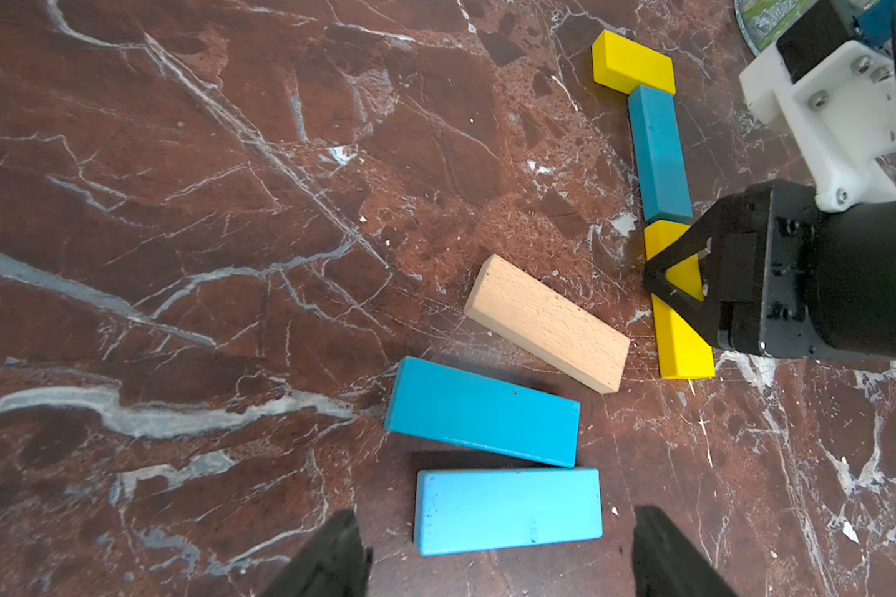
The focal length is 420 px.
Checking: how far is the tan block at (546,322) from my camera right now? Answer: The camera is 21.3 cm from the tan block at (546,322).
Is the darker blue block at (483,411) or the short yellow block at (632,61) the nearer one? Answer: The darker blue block, I think.
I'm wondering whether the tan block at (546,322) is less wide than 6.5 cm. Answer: Yes
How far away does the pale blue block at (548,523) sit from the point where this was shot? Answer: Somewhere near 18.8 cm.
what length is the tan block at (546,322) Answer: Roughly 9.2 cm at its longest.
